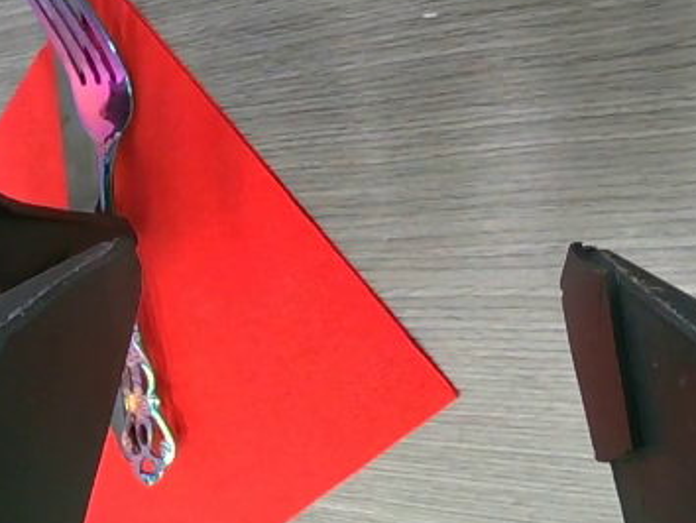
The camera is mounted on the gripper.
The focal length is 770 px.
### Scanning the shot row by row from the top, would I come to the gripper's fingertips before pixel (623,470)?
yes

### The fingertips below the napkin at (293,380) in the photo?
no

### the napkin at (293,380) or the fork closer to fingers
the napkin

